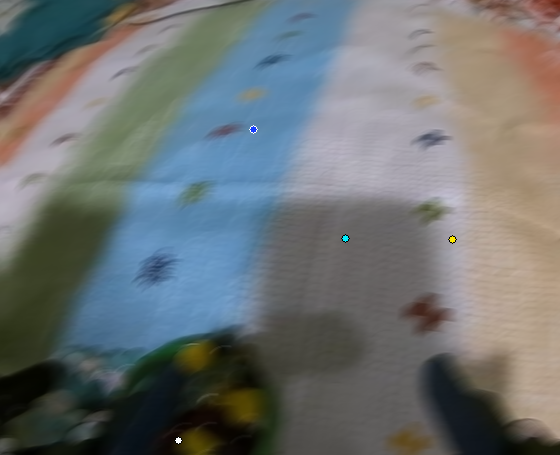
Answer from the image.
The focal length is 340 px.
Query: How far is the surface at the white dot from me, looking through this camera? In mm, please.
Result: 118 mm
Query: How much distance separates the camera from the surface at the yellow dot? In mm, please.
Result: 159 mm
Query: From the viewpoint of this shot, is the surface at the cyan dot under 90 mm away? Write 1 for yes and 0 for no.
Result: 0
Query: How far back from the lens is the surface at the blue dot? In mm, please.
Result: 237 mm
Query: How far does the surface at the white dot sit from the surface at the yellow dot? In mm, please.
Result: 162 mm
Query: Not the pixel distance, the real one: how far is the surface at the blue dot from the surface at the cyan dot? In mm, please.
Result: 114 mm
